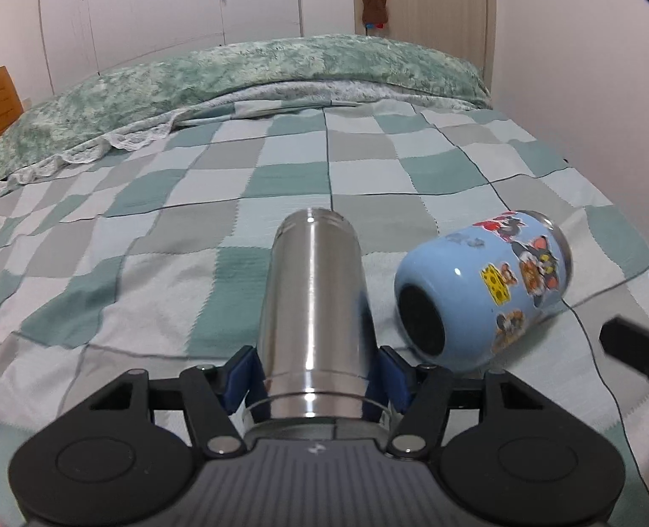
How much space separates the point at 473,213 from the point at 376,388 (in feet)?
0.845

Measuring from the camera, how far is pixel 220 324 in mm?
215

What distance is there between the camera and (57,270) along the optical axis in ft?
0.886

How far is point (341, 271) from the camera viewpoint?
16.2 centimetres

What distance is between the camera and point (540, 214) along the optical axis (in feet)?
0.607

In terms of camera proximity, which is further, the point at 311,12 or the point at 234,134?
the point at 311,12

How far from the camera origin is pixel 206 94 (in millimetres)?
596

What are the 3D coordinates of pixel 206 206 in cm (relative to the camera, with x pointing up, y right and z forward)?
(6.5, -13.3, 33.5)

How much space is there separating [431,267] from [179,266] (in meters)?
0.209

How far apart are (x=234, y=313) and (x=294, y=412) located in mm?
135

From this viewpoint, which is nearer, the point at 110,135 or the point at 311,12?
the point at 110,135

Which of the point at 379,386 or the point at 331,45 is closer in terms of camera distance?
the point at 379,386

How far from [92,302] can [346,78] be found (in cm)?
63.7

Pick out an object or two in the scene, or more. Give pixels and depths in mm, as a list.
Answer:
- plain steel cup [315, 306]: 140 mm

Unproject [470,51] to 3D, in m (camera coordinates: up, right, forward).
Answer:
(1.357, 0.932, 1.513)

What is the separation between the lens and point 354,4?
1.328 meters

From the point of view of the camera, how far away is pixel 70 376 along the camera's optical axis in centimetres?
17.6

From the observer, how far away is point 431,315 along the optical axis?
16.3cm
